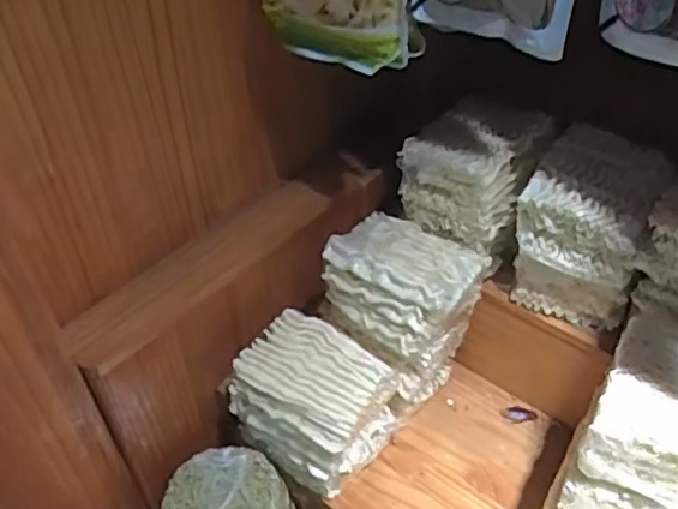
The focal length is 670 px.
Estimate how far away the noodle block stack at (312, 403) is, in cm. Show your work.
Edge pixels: (244, 347), (378, 453)
Actual span ≈ 16.7 cm
Span in pixels = √((378 - 244)² + (453 - 347)²) = 171 px
Depth = focal length × actual span / span in pixels = 670 × 16.7 / 171 = 65.4 cm
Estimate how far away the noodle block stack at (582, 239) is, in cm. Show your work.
Edge pixels: (616, 134), (551, 315)
Actual span ≈ 18.2 cm
Span in pixels = √((616 - 551)² + (315 - 134)²) = 192 px
Depth = focal length × actual span / span in pixels = 670 × 18.2 / 192 = 63.5 cm
